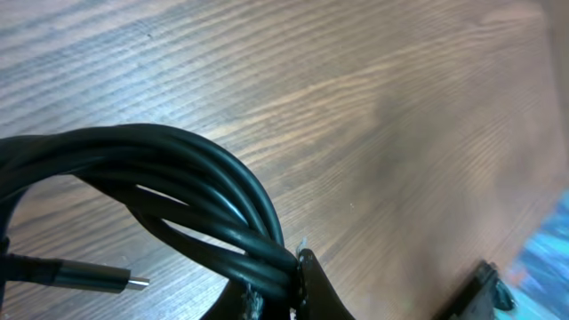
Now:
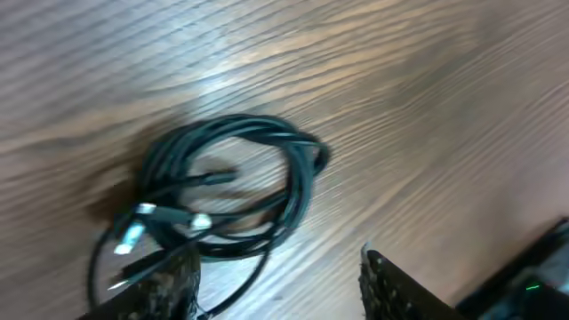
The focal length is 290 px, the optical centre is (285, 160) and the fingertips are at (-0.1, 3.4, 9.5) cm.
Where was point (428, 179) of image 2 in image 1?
[355, 234]
